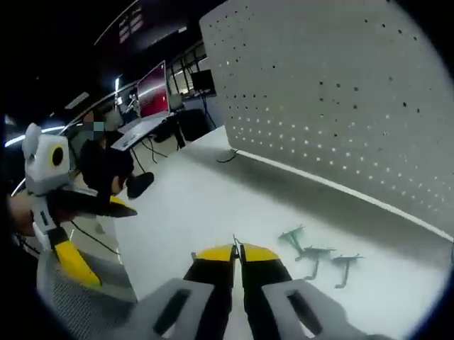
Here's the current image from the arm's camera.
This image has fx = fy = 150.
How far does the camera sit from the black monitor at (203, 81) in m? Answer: 2.359 m
